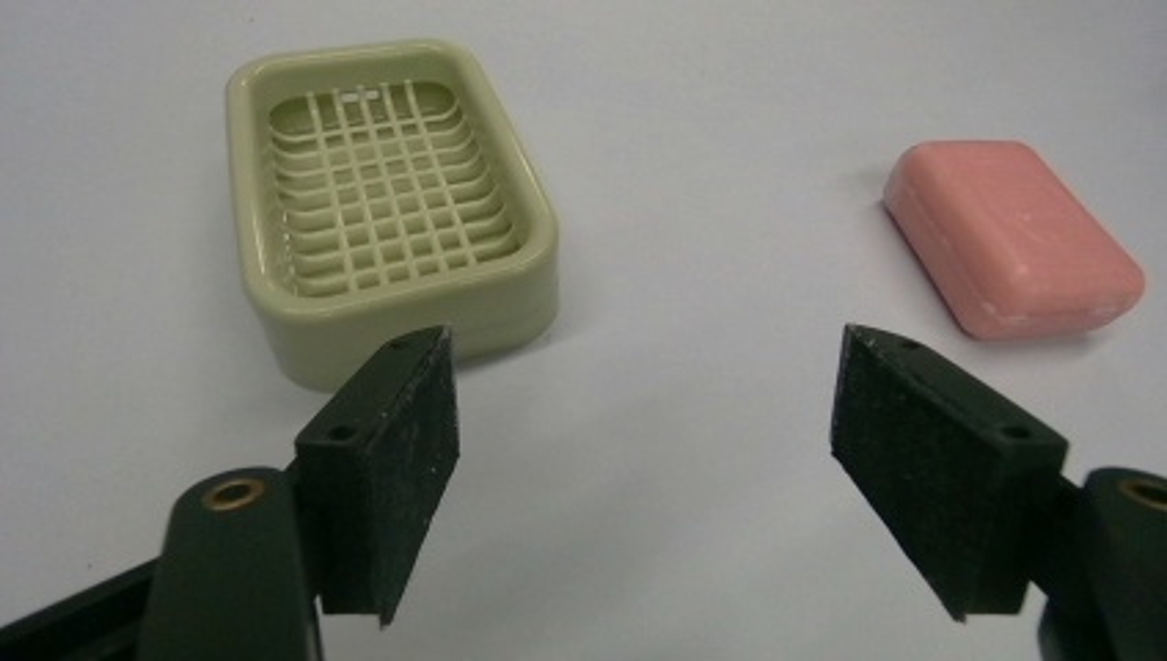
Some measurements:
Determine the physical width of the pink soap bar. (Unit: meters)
0.083 m
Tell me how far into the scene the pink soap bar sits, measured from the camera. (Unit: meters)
0.185 m
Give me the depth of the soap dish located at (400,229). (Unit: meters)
0.186 m
